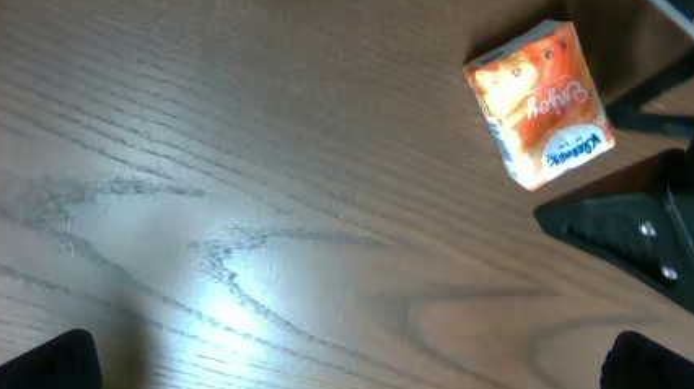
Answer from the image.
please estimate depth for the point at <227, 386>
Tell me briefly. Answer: The point at <227, 386> has a depth from the camera of 32.3cm.
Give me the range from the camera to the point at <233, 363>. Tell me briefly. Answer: From the viewpoint of this photo, the point at <233, 363> is 31.8cm away.
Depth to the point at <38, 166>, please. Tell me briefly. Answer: The point at <38, 166> has a depth from the camera of 26.3cm.
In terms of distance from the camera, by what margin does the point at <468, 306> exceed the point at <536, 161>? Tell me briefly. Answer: With the point at <536, 161> set to zero depth, the point at <468, 306> sits at 5.5cm.
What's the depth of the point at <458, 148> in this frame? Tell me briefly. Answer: The point at <458, 148> is at a depth of 29.3cm.
